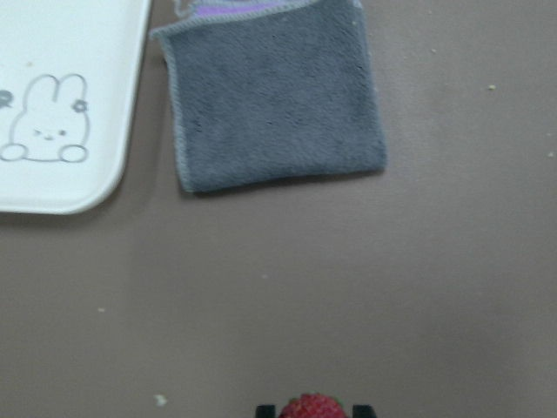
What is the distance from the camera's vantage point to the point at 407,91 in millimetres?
250

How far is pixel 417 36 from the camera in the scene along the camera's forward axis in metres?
0.259

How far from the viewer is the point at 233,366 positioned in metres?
0.216

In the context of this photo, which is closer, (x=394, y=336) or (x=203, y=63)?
(x=394, y=336)

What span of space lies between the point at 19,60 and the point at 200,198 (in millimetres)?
169

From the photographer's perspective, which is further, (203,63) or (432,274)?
(203,63)

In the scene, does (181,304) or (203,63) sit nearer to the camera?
(181,304)

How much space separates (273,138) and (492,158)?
0.128 metres

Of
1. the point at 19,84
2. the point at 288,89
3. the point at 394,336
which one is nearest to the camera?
the point at 394,336

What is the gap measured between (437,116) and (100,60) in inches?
8.81

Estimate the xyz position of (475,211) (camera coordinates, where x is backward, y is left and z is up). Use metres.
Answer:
(-0.227, -0.111, -0.002)

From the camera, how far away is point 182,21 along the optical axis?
26.0 cm

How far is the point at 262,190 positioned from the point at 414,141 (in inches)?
3.76

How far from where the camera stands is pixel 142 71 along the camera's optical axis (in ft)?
0.885

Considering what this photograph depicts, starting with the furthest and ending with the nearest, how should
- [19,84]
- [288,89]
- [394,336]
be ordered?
[19,84] > [288,89] > [394,336]

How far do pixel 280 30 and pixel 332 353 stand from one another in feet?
0.650

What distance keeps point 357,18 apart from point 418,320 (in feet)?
0.606

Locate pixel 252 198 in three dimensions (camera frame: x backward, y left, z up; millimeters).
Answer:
(-240, 16, 5)

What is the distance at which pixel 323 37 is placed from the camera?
253mm

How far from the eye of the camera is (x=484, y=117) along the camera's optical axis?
241mm

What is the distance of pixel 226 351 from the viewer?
0.716ft

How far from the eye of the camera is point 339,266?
225 mm

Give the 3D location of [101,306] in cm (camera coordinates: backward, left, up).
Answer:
(-23.0, 10.2, -5.7)
